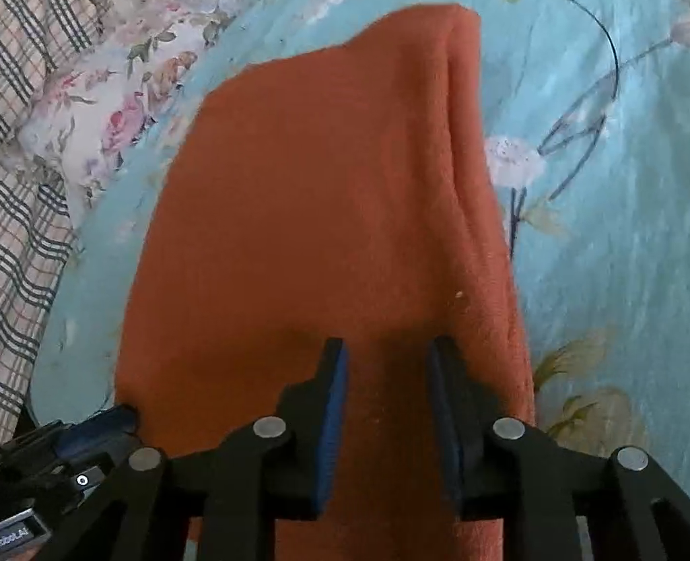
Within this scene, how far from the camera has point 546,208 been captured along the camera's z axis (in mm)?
149

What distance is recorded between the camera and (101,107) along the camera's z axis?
0.51 m

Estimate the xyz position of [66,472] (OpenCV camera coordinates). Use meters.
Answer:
(-0.139, 0.097, 0.155)

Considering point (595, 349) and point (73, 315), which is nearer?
point (595, 349)

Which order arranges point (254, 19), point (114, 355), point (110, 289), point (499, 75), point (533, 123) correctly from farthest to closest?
point (254, 19) → point (110, 289) → point (114, 355) → point (499, 75) → point (533, 123)

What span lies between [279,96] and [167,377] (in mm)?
171

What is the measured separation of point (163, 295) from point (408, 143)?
5.88 inches

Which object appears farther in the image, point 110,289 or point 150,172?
point 150,172

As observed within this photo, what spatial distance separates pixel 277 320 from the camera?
151 millimetres

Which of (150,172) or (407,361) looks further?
(150,172)

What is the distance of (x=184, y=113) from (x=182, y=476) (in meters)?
0.50

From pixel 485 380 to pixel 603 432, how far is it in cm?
4.6

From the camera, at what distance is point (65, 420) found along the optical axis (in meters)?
0.32

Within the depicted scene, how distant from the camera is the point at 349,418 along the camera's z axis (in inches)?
4.63

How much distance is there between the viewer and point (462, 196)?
125 mm

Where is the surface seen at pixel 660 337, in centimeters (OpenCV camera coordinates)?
(9.6, 2.0, 10.0)

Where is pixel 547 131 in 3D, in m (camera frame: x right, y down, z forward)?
(0.092, -0.067, 0.164)

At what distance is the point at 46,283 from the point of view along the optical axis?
501 mm

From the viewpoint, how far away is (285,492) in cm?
6.6

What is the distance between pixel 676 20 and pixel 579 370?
19.4cm

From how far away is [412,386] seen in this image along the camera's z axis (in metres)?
0.11

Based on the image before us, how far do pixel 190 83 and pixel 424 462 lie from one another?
56.5cm

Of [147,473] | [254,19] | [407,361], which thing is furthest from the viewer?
[254,19]
